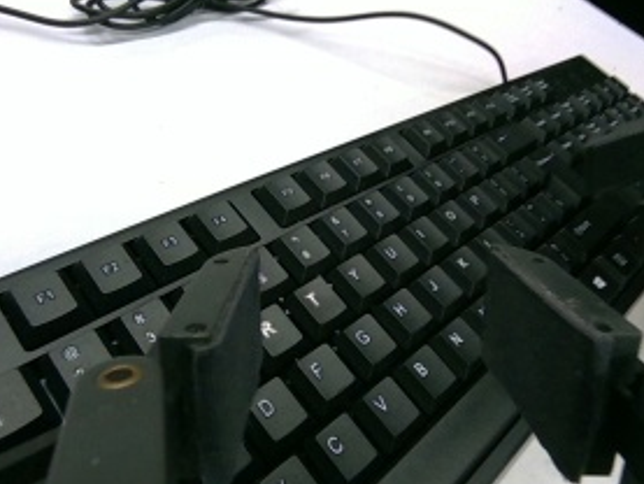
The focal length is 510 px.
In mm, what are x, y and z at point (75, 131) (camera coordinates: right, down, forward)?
(-100, -45, 206)

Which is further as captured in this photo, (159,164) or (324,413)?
(159,164)

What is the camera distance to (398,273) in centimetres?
17.7

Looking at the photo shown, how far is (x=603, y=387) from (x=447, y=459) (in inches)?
3.33

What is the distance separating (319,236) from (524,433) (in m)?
0.094

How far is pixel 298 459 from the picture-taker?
130 millimetres

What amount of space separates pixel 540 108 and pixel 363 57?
10.9 cm

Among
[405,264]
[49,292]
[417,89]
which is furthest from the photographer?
[417,89]

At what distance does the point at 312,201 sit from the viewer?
0.186m

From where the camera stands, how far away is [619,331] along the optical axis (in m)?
0.069

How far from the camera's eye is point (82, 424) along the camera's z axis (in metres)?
0.059

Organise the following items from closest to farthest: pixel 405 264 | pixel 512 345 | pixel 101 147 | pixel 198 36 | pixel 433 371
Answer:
pixel 512 345
pixel 433 371
pixel 405 264
pixel 101 147
pixel 198 36

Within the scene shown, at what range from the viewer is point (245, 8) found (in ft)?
0.959

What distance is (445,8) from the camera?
388 mm

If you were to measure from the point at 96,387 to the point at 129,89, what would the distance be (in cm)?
19.6

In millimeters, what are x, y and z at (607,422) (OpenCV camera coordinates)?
(41, 26, 70)

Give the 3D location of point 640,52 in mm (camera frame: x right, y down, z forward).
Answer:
(293, -174, 457)

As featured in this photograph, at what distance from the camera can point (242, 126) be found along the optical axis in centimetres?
23.7

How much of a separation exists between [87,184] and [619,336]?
0.594ft

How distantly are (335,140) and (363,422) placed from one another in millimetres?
146

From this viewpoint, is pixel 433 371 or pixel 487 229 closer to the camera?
pixel 433 371

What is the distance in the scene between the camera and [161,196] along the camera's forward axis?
197 millimetres

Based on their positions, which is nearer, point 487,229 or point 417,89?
point 487,229
